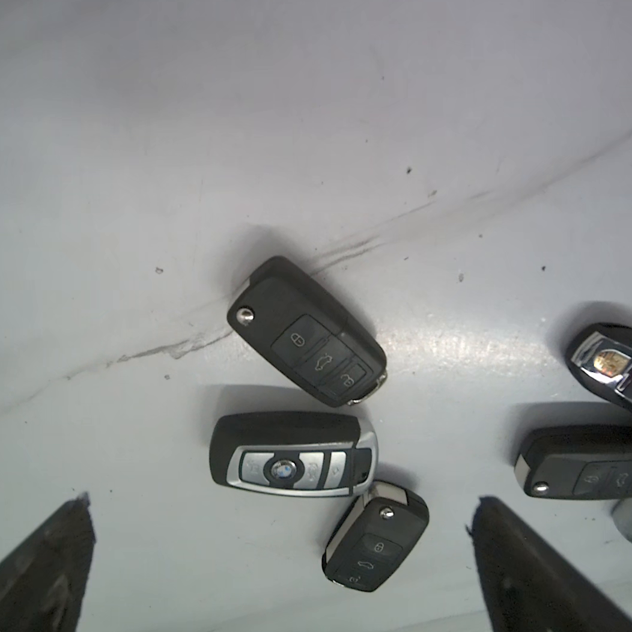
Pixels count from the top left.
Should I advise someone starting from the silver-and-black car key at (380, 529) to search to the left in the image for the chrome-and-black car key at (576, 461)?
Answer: No.
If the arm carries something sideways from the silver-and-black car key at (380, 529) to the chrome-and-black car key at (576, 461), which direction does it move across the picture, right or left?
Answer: Right.
